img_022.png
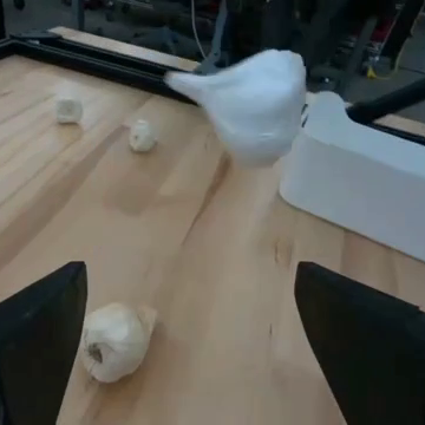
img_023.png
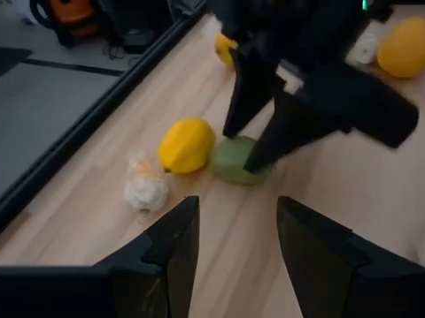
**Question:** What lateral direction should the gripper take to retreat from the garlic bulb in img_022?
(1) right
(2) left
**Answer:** 1

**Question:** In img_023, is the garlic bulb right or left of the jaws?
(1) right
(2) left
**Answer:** 2

